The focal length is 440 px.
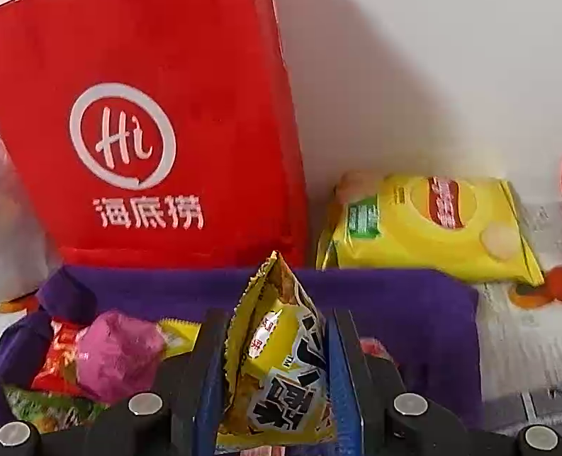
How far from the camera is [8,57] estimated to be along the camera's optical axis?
0.818 feet

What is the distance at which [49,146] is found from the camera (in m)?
0.30

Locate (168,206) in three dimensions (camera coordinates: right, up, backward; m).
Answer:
(-0.084, 0.016, -0.321)

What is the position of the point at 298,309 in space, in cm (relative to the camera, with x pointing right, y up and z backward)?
(0.5, -2.2, -11.5)

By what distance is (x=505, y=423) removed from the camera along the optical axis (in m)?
0.24

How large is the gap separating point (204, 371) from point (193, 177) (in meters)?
0.23

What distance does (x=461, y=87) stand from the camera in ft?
1.17

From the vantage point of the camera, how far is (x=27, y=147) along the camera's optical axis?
0.30m

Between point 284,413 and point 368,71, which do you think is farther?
point 368,71

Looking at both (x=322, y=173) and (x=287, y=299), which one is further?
(x=322, y=173)

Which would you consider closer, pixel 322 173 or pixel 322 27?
pixel 322 27

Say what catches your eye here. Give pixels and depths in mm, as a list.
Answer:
- purple felt bin (419, 317): 299 mm
- yellow chip packet (433, 225): 345 mm
- red paper bag (142, 83): 257 mm

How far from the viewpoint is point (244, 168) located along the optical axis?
0.29m

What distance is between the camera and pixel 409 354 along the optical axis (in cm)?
28.5

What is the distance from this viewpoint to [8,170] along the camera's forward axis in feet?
1.19

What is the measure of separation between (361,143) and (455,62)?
0.12 metres

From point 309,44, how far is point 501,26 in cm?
17.1

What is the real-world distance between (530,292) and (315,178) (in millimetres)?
229
